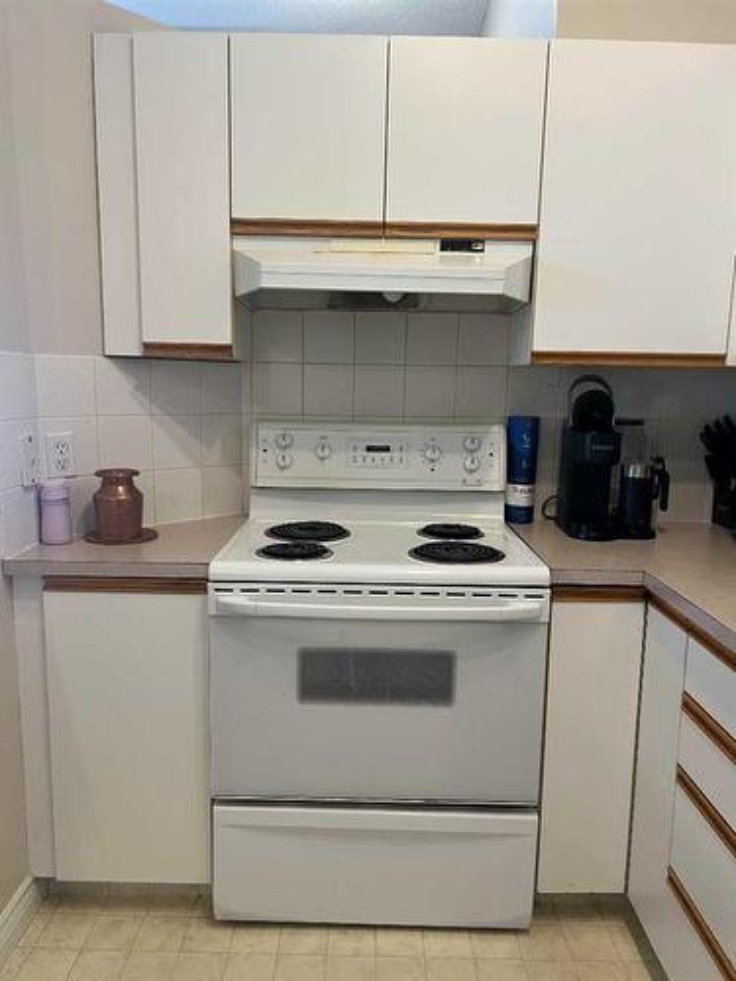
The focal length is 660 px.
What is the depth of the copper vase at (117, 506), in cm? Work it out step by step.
Edge pixels: (117, 467), (116, 544)
Real size ~ 19.4 cm
Apparent size = sqrt((117 - 116)**2 + (544 - 467)**2) = 77 px
Distance from the camera = focal length * real size / apparent size = 660 * 19.4 / 77 = 166.3 cm
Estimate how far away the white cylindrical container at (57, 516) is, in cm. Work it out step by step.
Edge pixels: (53, 479), (56, 546)
Real size ~ 16.6 cm
Apparent size = sqrt((56 - 53)**2 + (546 - 479)**2) = 67 px
Distance from the camera = focal length * real size / apparent size = 660 * 16.6 / 67 = 163.5 cm
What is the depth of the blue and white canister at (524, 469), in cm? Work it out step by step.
Edge pixels: (523, 415), (521, 524)
Real size ~ 32.6 cm
Apparent size = sqrt((523 - 521)**2 + (524 - 415)**2) = 109 px
Distance from the camera = focal length * real size / apparent size = 660 * 32.6 / 109 = 197.4 cm
